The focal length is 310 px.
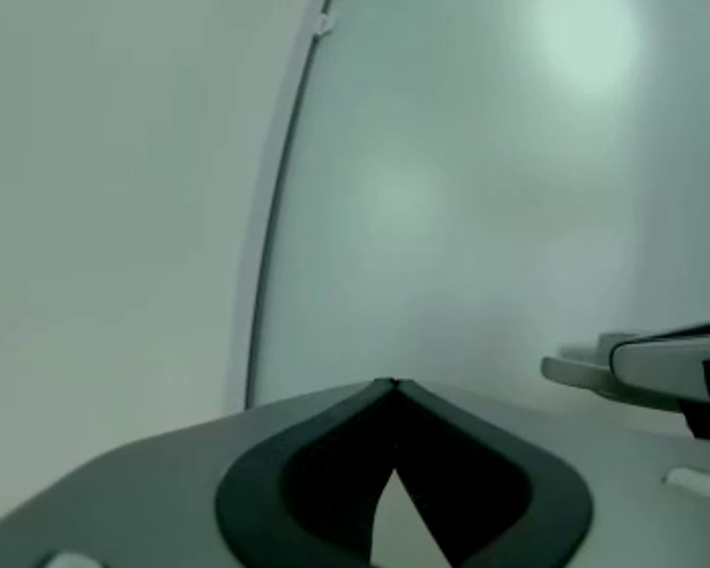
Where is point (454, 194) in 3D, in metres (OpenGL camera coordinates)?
(0.211, 0.189, -0.608)

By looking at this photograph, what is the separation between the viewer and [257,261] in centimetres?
71.0

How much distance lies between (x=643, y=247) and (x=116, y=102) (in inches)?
41.73

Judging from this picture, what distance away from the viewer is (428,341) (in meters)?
0.639

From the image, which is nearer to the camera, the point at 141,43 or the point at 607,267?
the point at 141,43

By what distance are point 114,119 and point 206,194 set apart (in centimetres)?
24.2

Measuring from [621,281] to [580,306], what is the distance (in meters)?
0.104

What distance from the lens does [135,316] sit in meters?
0.555

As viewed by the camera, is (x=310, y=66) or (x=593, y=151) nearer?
(x=593, y=151)

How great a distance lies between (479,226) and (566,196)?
20.3 centimetres

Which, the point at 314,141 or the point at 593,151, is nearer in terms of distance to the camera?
the point at 593,151

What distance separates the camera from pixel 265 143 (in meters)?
0.676

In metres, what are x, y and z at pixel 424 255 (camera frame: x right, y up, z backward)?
(0.145, 0.059, -0.633)

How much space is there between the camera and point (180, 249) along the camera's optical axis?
0.610 meters

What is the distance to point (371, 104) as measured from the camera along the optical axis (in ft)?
2.123

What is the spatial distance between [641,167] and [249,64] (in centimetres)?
94.6

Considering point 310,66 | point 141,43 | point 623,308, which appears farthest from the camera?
point 310,66

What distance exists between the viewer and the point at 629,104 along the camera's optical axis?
0.449 m

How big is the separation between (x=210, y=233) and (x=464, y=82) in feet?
2.217

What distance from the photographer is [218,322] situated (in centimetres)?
71.0

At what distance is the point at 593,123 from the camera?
1.598 ft

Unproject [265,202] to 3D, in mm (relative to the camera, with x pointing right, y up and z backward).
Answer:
(-213, 187, -697)

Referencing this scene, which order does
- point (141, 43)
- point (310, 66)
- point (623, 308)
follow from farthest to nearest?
point (310, 66) → point (623, 308) → point (141, 43)
